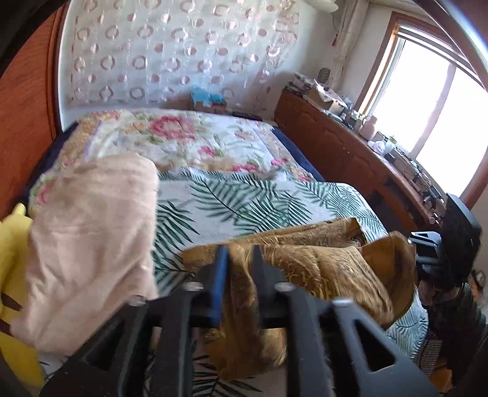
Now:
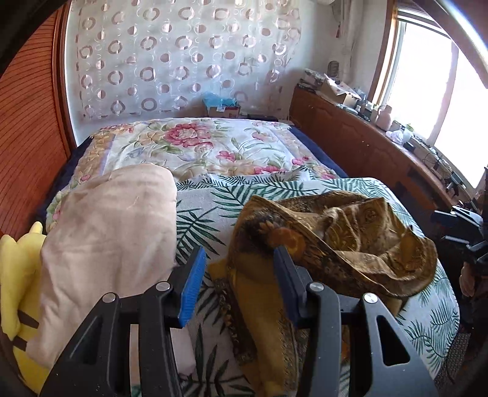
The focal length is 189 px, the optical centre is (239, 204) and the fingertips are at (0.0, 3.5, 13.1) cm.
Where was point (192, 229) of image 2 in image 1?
[170, 218]
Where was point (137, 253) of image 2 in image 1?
[119, 236]
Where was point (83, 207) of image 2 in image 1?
[71, 190]
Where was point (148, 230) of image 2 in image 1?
[130, 216]
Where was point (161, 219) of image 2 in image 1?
[143, 206]
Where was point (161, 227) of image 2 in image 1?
[143, 214]
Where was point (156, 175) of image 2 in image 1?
[140, 165]
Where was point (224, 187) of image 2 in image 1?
[202, 181]
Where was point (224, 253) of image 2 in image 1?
[197, 242]
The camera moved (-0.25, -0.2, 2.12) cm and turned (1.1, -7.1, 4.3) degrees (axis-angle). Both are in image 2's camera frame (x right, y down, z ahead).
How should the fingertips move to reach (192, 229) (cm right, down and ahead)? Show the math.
Match in image 1: (170, 218)
Lens distortion: small
Corrected for the turn = (170, 218) rotated by (-1.1, 7.1, -4.3) degrees = (197, 225)
Disparity in x = 197 - 192 = 5 px, too small to triangulate
Estimated depth ≈ 21.4 cm
Right of the camera = (x - centre x) · depth / focal length = (192 - 239) · 21.4 / 189 = -5.3 cm
Down from the camera = (y - centre y) · depth / focal length = (229 - 204) · 21.4 / 189 = 2.8 cm
Offset = (right, down, depth) - fingertips = (-5.3, 2.8, 21.4) - (0.0, 3.5, 13.1) = (-5.3, -0.7, 8.3) cm
Is that point where the fingertips would close? no
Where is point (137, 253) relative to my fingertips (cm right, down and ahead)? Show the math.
Match in image 1: (119, 236)
Lens distortion: too large to triangulate
Estimated depth ≈ 15.1 cm
Right of the camera ≈ -9.3 cm
Down from the camera ≈ 4.4 cm
Offset = (right, down, depth) - fingertips = (-9.3, 4.4, 15.1) - (0.0, 3.5, 13.1) = (-9.3, 0.9, 2.0) cm
Is that point where the fingertips would close? no
